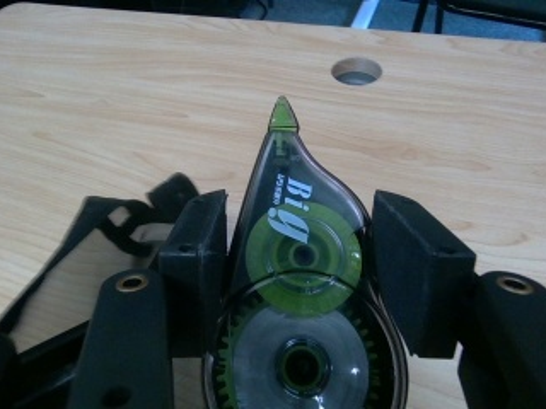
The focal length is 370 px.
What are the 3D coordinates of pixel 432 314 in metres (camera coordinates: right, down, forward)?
(0.031, 0.022, 0.074)

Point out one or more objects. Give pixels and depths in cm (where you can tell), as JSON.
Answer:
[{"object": "wooden table", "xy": [74, 103], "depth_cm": 38.2}, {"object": "pouch", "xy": [94, 215]}, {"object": "clear-and-green correction tape dispenser", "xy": [294, 256]}]

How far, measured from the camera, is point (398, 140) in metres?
0.309

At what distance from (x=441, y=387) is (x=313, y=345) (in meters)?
0.154

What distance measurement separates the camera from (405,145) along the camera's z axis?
12.00 inches

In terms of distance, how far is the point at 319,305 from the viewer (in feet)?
0.273

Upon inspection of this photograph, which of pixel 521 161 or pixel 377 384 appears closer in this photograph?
pixel 377 384

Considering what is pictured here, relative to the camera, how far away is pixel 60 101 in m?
0.386

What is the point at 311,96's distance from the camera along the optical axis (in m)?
0.355

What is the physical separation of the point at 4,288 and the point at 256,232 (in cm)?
25.1

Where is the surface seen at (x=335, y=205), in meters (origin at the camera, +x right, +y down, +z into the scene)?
(0.016, 0.000, 0.094)

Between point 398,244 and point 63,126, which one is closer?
point 398,244

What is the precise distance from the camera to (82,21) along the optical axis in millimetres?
504

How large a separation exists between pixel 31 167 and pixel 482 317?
368 mm

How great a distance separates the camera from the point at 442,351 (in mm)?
76

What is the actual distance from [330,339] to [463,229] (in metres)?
0.207

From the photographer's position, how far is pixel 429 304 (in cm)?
7.3

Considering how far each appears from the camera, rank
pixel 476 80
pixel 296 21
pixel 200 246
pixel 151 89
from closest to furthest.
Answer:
pixel 200 246
pixel 476 80
pixel 151 89
pixel 296 21
